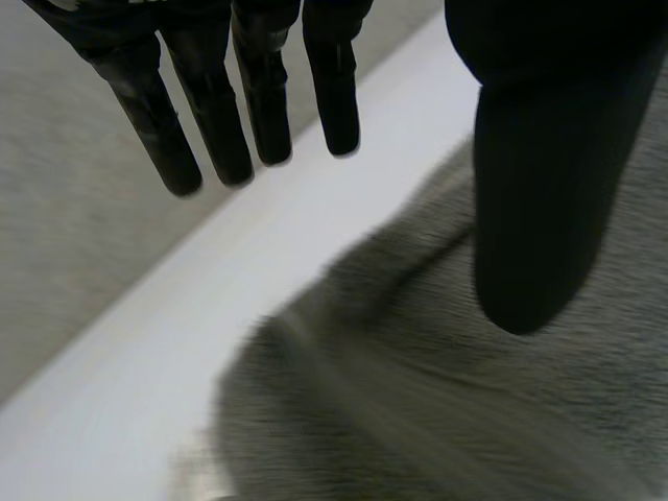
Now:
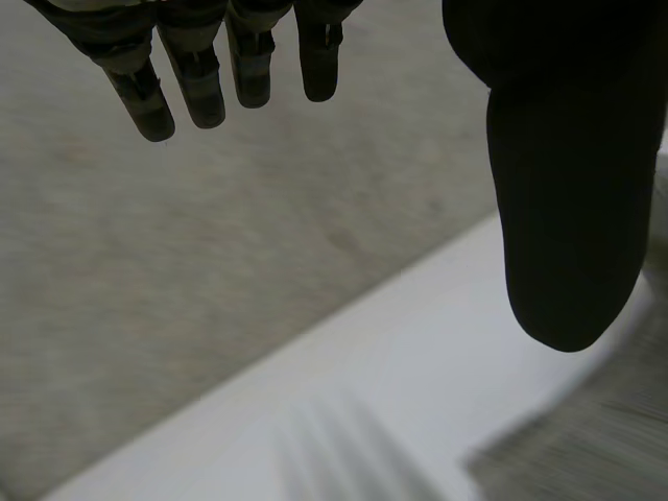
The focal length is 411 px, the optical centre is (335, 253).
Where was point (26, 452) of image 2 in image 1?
out of view
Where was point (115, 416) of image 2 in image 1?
[4, 354]
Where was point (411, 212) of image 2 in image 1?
[299, 63]
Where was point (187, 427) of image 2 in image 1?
[99, 340]
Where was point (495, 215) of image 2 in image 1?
[386, 60]
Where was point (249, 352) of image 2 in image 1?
[152, 248]
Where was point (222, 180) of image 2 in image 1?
[55, 38]
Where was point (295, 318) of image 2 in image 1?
[196, 202]
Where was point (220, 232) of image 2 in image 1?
[73, 109]
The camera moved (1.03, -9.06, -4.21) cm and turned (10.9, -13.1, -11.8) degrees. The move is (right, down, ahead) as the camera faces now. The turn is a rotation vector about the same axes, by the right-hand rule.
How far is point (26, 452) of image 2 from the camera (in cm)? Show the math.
In image 1: out of view, so can't triangulate
Depth by eye ≈ 56.9 cm
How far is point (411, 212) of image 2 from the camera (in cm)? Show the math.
In image 1: (299, 63)
Lens distortion: small
Without the rotation = (299, 63) rotated by (-10.9, 13.1, 11.8) degrees = (422, 155)
Shift in y = 155 − 212 = -57 px
Pixels from centre = 155 − 253 = -98 px
Depth = (focal length × move down − pixels from centre × move ahead) ÷ shift = (411 × (-9.06) − (-98) × (-4.21)) ÷ (-57) = (-3723.66 − 412.58) ÷ (-57) = -4136.24 ÷ (-57) = 72.6 cm
